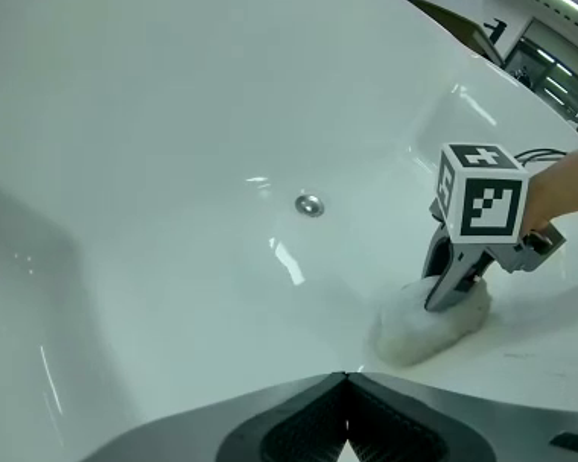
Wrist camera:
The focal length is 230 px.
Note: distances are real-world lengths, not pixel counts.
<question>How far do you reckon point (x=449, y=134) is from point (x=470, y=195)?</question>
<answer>That's roughly 771 millimeters.</answer>
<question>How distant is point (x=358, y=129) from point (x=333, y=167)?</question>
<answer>Around 130 millimeters, point to point.</answer>
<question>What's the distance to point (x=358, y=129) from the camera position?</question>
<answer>Close to 612 millimeters.</answer>
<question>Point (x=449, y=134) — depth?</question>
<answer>Point (x=449, y=134) sits about 697 millimeters away.</answer>
